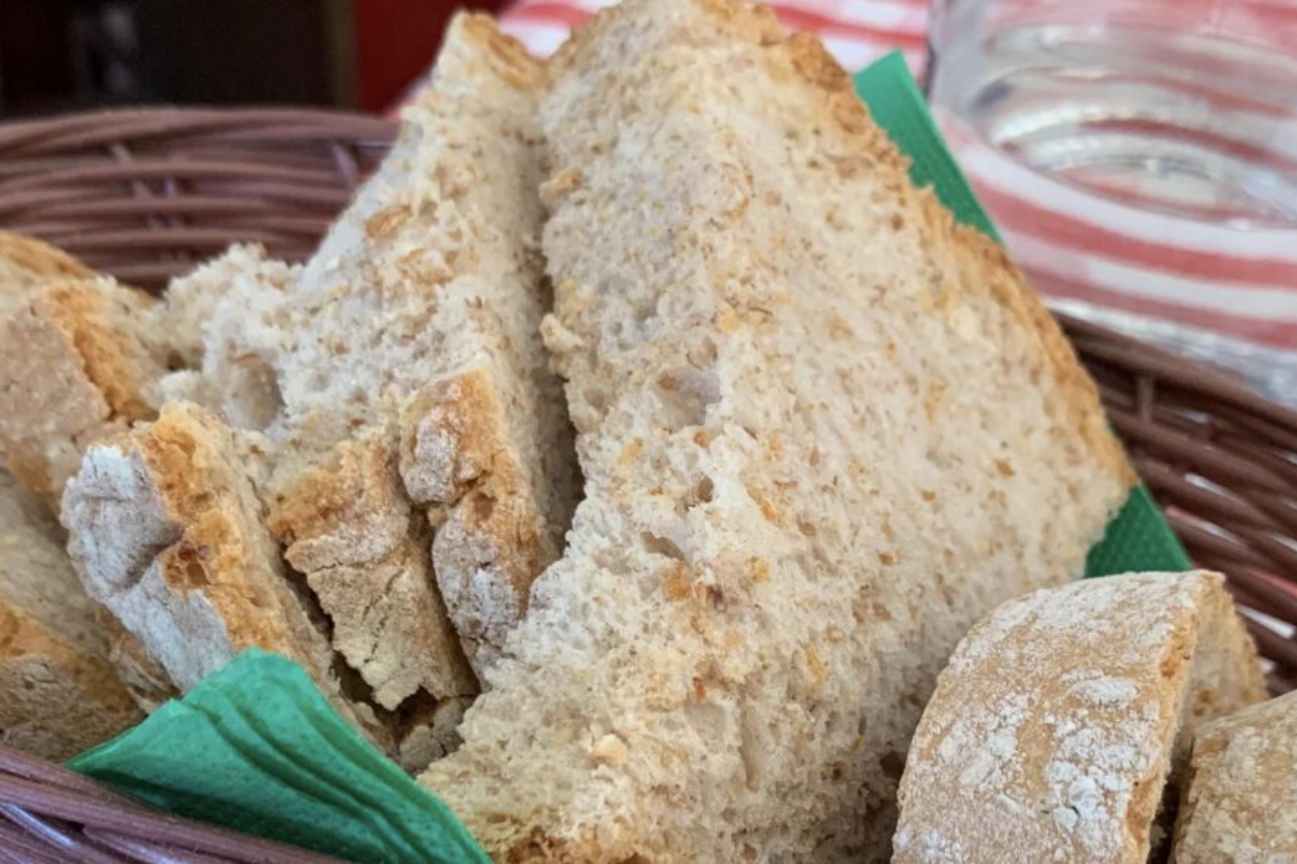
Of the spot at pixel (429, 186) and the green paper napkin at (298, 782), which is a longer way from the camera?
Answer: spot at pixel (429, 186)
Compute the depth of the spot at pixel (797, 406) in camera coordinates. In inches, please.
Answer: 13.3
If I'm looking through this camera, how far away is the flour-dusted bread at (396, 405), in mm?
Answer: 325
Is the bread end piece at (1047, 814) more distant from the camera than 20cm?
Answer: Yes.
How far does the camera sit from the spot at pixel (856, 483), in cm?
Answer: 34.4
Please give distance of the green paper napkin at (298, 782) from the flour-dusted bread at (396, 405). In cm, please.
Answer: 8.3
